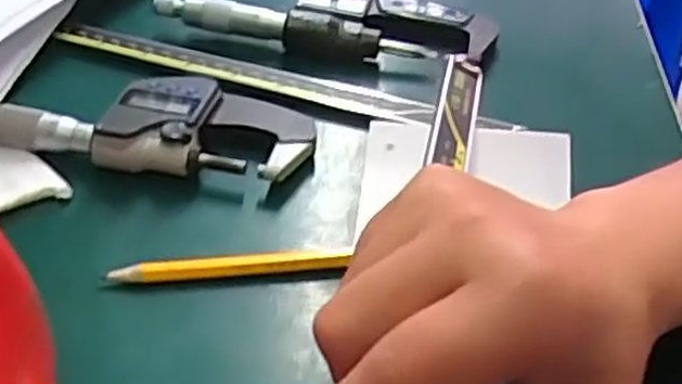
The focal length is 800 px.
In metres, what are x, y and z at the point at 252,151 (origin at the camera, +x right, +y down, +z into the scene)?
(-0.041, -0.019, 0.369)

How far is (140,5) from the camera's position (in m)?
0.43

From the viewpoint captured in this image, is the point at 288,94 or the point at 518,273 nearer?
the point at 518,273

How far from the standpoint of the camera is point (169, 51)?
407 mm

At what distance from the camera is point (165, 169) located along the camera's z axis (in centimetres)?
34.9

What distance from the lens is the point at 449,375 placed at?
18.6cm

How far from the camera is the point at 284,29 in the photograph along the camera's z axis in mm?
422

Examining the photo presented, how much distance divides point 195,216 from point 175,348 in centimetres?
6.4

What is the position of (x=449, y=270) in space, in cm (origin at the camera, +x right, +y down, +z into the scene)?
(2.6, 1.9, 19.6)

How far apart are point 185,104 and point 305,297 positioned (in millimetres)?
108

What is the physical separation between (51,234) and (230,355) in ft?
0.30

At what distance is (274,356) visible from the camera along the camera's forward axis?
0.31m

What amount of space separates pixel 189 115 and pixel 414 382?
199 millimetres

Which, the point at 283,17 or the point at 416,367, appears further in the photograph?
the point at 283,17

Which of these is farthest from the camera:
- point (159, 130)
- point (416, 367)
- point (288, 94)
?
point (288, 94)

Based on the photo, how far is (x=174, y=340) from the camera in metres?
0.31

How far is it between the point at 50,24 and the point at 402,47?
185 millimetres

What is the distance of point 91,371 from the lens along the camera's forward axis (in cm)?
29.8

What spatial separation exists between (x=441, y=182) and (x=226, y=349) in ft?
0.42

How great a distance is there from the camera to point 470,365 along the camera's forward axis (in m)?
0.19

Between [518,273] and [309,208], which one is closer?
[518,273]

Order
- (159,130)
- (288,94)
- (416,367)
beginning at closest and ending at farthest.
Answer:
(416,367) < (159,130) < (288,94)

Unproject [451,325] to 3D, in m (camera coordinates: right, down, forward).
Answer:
(0.025, 0.030, 0.187)
